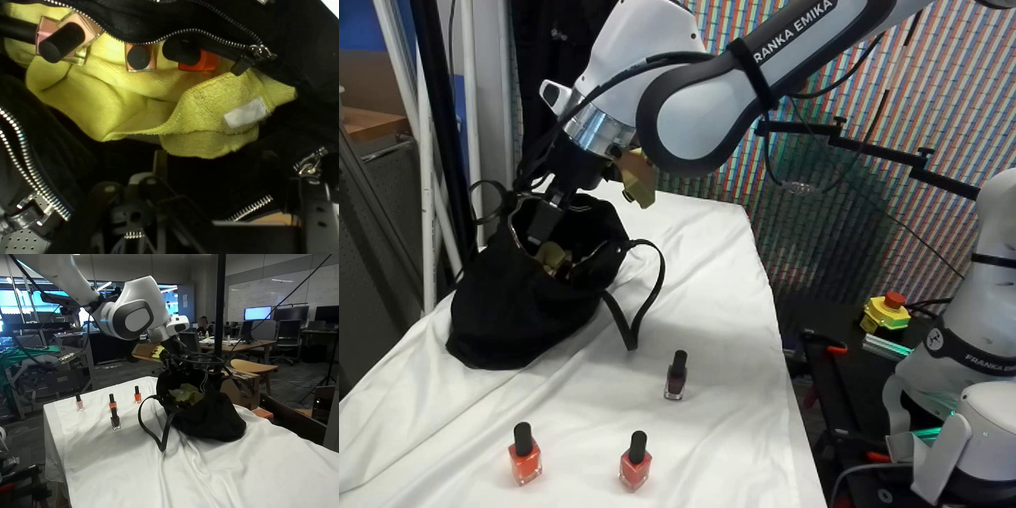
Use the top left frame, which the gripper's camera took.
Question: what is the distance from camera to the yellow cloth at x=106, y=91 minus the distance to the peach bottle at x=83, y=24
Answer: Estimated 46 millimetres.

Question: Guess how far the red bottle at x=207, y=61 is from the lens.
Answer: The camera is 225 millimetres from the red bottle at x=207, y=61.

Question: is the camera less than 200 millimetres away from pixel x=305, y=46
Answer: Yes

